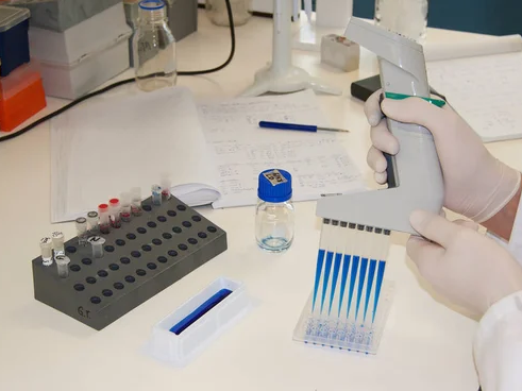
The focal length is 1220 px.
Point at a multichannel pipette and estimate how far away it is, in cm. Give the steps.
Pixel: (372, 209)
Edges: (337, 346), (414, 44)
Size in pixels = √((414 - 337)² + (346 - 44)²) = 312 px
Physical size ≈ 29.8 cm
Depth = focal length · physical size / size in pixels = 1220 · 29.8 / 312 = 116.5 cm
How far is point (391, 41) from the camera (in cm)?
114.7
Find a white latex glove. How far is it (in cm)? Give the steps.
Pixel: (454, 153)
Edges: (367, 100), (509, 200)
Size in pixels = √((509 - 367)² + (200 - 100)²) = 174 px
Physical size ≈ 17.9 cm
Depth = focal length · physical size / size in pixels = 1220 · 17.9 / 174 = 125.5 cm
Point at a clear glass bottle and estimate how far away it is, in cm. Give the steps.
Pixel: (154, 48)
Edges: (151, 0), (155, 89)
Size in pixels = √((155 - 151)² + (89 - 0)²) = 89 px
Physical size ≈ 12.2 cm
Depth = focal length · physical size / size in pixels = 1220 · 12.2 / 89 = 167.2 cm
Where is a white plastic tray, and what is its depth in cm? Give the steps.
Pixel: (200, 326)
Edges: (153, 357), (245, 288)
Size in pixels = √((245 - 153)² + (357 - 288)²) = 115 px
Physical size ≈ 10.9 cm
Depth = focal length · physical size / size in pixels = 1220 · 10.9 / 115 = 115.6 cm
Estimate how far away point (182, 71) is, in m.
1.71
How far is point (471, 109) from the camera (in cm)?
157.1
